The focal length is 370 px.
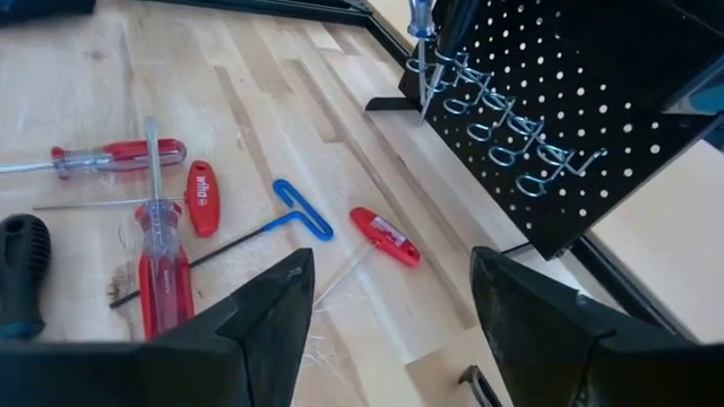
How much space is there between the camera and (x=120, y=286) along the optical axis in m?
0.246

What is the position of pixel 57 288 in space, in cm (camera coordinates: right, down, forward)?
(-19.4, 5.7, 23.3)

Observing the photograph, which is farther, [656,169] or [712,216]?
[712,216]

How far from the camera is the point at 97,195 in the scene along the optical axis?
287mm

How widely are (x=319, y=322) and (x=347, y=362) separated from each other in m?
0.035

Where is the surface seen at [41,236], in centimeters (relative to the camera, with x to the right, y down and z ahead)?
(-20.5, 2.3, 23.4)

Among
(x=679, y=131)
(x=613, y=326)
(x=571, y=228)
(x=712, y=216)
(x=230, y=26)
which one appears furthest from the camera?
(x=230, y=26)

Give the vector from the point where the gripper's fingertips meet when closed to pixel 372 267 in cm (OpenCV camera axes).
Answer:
(0.1, 4.0, 21.3)

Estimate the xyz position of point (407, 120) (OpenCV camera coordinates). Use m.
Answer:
(0.067, -0.112, 0.513)

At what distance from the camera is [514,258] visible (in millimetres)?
376

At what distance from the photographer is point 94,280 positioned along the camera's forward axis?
0.243m

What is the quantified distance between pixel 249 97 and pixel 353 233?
0.218 meters

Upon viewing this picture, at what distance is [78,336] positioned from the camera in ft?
0.718

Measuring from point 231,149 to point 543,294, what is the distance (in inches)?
13.51

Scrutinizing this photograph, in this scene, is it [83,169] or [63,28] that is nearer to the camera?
[83,169]

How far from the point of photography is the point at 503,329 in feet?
0.294

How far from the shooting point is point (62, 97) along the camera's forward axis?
0.344 m

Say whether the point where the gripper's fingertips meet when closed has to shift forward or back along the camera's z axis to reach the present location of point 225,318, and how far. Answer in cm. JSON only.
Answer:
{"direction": "back", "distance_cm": 4.5}

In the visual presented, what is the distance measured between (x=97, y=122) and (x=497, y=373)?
412 millimetres

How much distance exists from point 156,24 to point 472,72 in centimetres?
41.1

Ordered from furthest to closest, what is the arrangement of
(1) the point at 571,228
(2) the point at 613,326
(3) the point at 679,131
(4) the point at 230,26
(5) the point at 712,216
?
1. (4) the point at 230,26
2. (5) the point at 712,216
3. (1) the point at 571,228
4. (3) the point at 679,131
5. (2) the point at 613,326

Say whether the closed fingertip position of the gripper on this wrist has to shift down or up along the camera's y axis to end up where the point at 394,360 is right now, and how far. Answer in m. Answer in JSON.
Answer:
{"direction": "down", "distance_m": 0.100}

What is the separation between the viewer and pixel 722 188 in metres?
0.412

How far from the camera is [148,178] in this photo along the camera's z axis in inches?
12.33

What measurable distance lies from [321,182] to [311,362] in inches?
7.04

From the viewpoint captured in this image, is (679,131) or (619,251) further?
(619,251)

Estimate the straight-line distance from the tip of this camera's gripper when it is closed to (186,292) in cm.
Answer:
18.3
